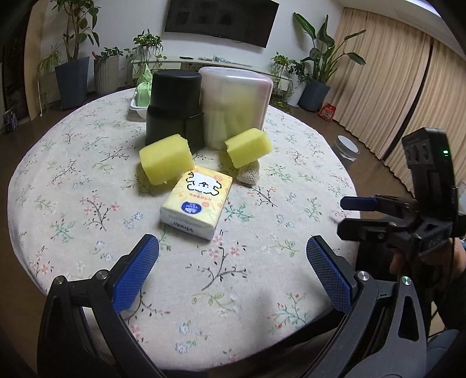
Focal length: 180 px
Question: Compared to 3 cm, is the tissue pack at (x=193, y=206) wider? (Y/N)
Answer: Y

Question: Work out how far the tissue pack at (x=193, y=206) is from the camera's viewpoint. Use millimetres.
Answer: 160 mm

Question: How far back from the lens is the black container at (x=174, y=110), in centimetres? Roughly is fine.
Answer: 21 cm

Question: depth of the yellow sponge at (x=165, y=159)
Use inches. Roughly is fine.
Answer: 7 in

